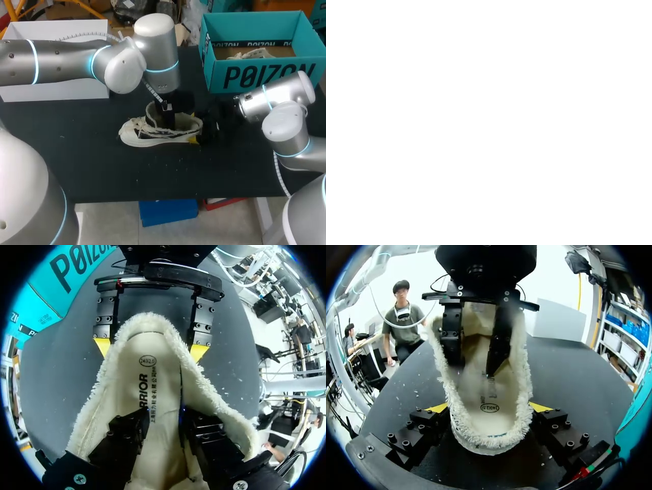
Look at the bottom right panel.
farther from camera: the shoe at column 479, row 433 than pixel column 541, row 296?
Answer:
no
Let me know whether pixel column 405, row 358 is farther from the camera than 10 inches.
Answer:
yes
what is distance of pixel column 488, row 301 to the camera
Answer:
Pixel column 488, row 301 sits about 10.0 centimeters away.
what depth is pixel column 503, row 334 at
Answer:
About 11.9 centimeters from the camera.
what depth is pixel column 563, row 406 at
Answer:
About 11.5 centimeters.
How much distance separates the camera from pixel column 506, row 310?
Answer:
I'd say 10.5 centimeters.
